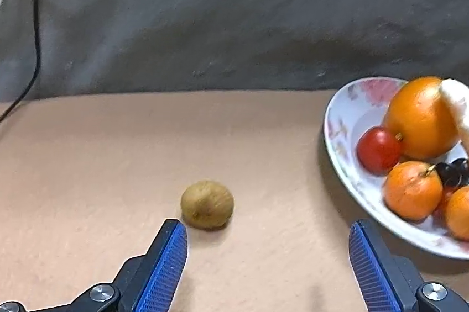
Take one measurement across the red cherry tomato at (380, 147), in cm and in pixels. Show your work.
Real size: about 3.3 cm
Edges: (362, 166), (394, 134)
Size in the image = sqrt((394 - 362)^2 + (166 - 134)^2) = 45 px
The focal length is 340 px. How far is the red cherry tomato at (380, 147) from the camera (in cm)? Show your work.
Distance = focal length * real size / size in the image = 340 * 3.3 / 45 = 24.9 cm
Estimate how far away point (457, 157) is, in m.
0.272
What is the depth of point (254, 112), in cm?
27.0
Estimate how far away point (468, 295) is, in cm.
18.4
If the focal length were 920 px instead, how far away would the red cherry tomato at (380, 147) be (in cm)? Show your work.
Distance = focal length * real size / size in the image = 920 * 3.3 / 45 = 67.5 cm
